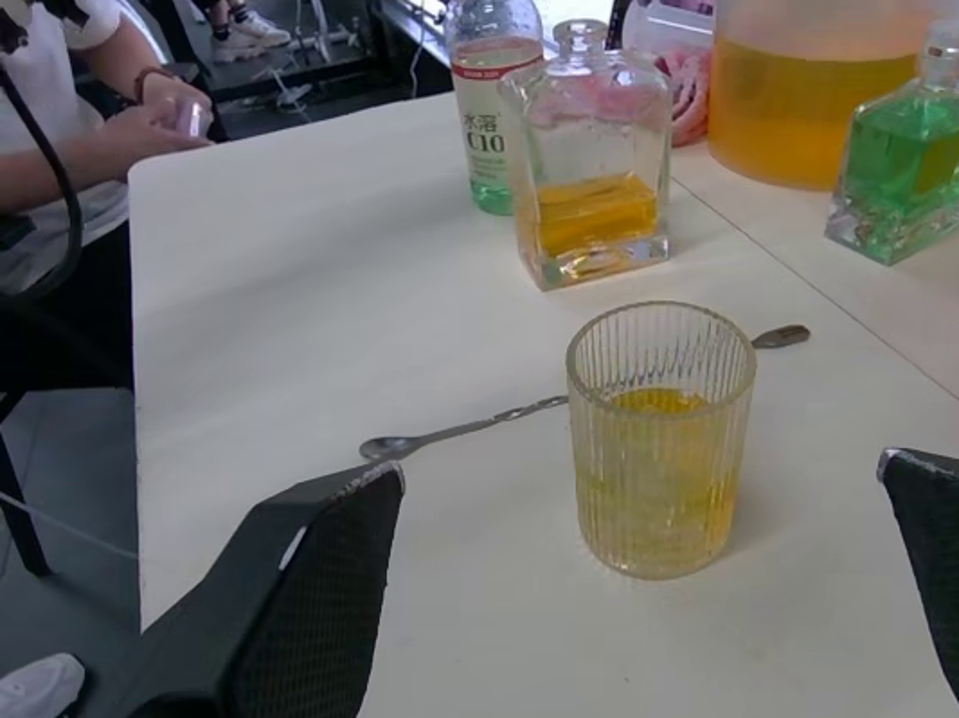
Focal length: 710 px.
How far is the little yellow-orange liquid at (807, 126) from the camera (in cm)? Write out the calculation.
Actual size ≈ 8.7 cm
Edge pixels: (802, 188), (814, 61)
Size in the image = √((814 − 802)² + (188 − 61)²) = 128 px
Depth = focal length × actual size / size in the image = 710 × 8.7 / 128 = 48.3 cm
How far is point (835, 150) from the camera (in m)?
0.508
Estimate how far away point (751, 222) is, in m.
0.508
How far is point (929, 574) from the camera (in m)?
0.092
